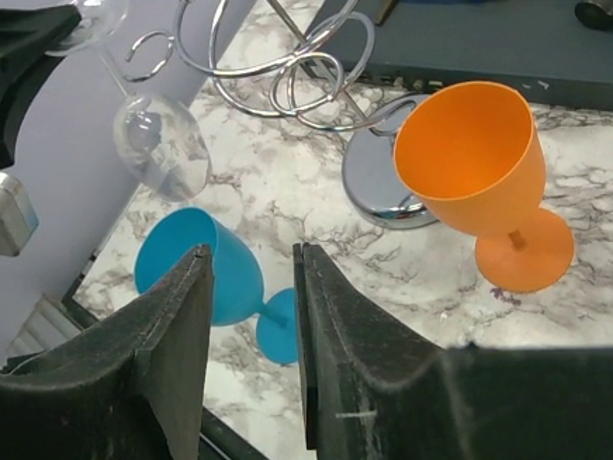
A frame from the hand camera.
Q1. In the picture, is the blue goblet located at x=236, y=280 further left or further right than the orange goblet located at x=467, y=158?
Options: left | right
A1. left

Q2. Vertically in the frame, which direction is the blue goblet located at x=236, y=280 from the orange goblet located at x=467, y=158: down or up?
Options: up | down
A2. down

